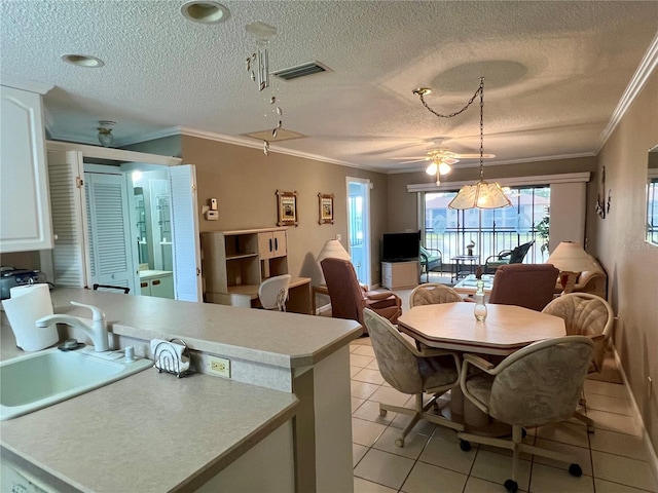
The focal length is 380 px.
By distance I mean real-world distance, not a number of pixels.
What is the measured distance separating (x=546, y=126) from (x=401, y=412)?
3349 millimetres

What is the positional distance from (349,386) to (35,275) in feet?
6.98

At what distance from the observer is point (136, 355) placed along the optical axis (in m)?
1.61

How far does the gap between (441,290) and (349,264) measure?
3.92 feet

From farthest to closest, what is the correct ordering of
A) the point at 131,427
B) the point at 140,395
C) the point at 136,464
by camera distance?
the point at 140,395 > the point at 131,427 > the point at 136,464

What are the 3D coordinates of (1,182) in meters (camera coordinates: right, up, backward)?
(-1.91, 0.37, -2.24)

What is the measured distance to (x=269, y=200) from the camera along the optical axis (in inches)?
192

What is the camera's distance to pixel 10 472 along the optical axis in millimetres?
1080

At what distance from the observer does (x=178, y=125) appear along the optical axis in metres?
3.65

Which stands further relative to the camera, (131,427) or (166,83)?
(166,83)

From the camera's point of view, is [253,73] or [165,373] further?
[253,73]

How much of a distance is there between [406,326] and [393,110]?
1799mm

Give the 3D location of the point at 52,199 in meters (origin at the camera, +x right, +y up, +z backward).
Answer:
(-1.95, 0.33, -2.71)

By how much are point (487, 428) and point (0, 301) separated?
3080 mm

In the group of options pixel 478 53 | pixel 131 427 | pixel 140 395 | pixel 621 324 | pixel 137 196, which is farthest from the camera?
pixel 137 196

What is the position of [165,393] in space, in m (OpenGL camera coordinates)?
(-0.54, -0.48, -1.26)

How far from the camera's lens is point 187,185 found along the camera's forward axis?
3.59 metres

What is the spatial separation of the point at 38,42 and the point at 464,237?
7.88 m

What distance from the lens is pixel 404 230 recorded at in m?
8.05

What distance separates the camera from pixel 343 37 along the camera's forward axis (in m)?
1.90

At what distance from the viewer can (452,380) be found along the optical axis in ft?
8.05

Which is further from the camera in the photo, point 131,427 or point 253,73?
point 253,73

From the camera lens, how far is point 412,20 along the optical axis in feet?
5.76
